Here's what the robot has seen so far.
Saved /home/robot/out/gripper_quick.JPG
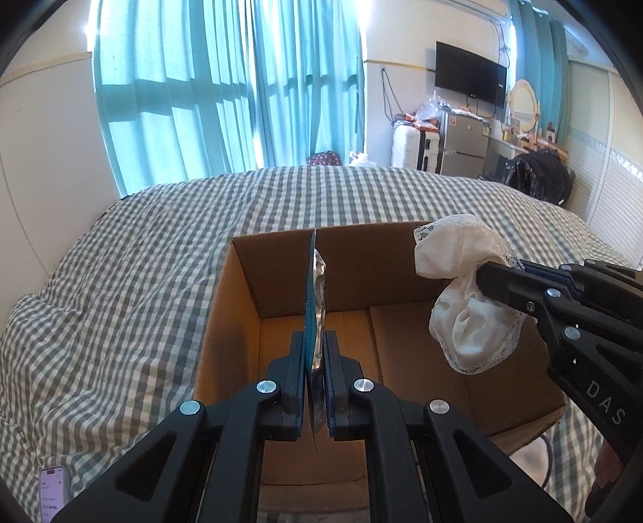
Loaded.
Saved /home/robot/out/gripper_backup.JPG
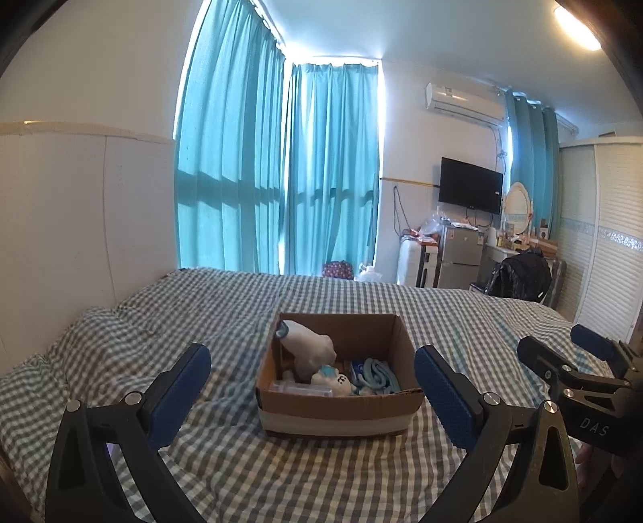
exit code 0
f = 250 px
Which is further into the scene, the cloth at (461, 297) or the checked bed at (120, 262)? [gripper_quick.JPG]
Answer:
the checked bed
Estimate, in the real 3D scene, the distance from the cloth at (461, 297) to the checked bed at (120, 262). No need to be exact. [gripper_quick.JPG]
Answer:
0.48m
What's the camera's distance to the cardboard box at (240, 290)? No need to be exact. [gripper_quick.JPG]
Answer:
0.21m
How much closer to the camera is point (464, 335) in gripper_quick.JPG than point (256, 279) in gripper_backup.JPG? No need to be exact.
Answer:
0.69m
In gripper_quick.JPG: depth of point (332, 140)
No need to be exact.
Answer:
2.01m
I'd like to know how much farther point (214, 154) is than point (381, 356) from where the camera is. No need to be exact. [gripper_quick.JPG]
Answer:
0.93m
